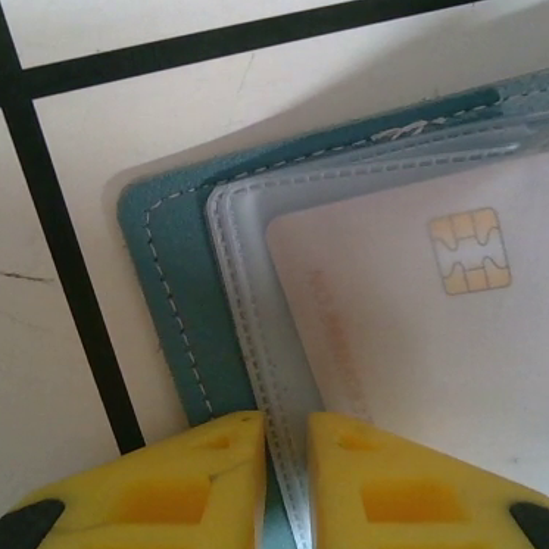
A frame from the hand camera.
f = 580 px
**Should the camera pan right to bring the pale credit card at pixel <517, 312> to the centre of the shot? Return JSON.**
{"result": "yes"}

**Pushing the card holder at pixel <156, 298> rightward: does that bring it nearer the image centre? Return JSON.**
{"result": "yes"}

